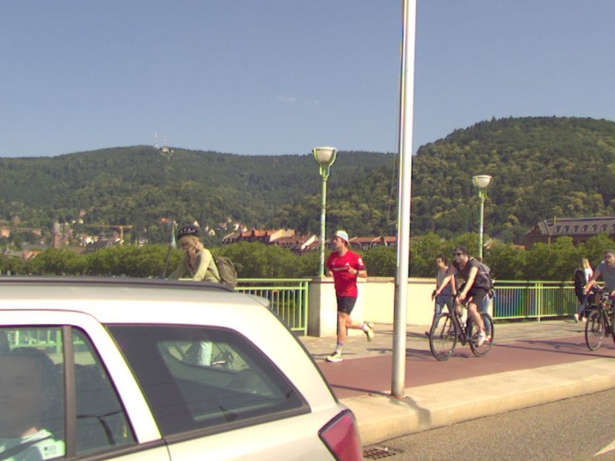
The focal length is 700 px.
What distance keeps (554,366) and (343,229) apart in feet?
11.7

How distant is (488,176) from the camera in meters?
17.0

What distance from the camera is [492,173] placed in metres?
17.1

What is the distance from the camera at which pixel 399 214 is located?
25.1 feet

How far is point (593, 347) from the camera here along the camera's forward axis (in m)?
12.9

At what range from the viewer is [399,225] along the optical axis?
766 centimetres

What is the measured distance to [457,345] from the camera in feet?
35.7

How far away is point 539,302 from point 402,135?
12714mm

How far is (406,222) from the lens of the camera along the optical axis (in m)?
7.73

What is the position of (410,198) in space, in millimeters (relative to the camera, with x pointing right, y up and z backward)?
(1138, 325, -7780)

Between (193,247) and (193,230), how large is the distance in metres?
0.17

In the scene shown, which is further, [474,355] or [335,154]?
[335,154]

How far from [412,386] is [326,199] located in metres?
5.91

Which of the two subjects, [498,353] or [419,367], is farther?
[498,353]

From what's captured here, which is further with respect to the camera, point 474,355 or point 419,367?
point 474,355

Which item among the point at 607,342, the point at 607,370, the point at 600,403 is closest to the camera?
the point at 600,403

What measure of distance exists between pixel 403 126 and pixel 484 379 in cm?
325

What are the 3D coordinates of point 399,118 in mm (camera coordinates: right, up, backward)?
(1010, 1161, -7816)

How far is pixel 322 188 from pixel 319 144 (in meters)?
0.80

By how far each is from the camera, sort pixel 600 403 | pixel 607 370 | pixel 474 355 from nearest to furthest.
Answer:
pixel 600 403 < pixel 607 370 < pixel 474 355

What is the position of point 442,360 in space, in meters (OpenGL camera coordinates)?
(1.99, -1.83, -10.28)

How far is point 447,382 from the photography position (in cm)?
861

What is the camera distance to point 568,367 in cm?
1025
